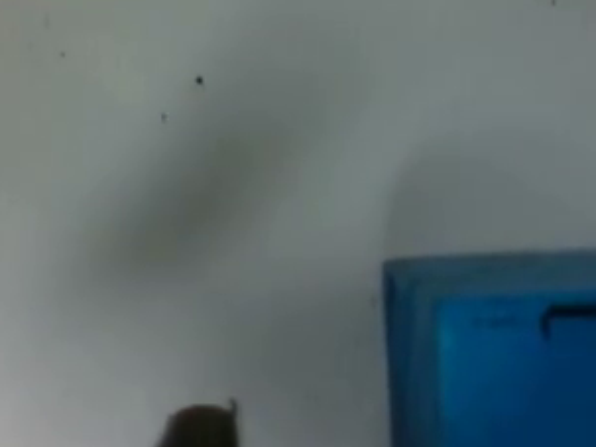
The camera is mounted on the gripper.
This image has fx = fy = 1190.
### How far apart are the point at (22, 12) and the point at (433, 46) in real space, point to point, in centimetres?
5.3

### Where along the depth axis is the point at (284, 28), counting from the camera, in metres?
0.154

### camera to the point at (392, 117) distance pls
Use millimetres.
155

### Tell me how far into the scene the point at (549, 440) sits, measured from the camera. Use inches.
4.2

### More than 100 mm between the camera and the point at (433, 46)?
yep

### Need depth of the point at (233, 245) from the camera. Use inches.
6.1

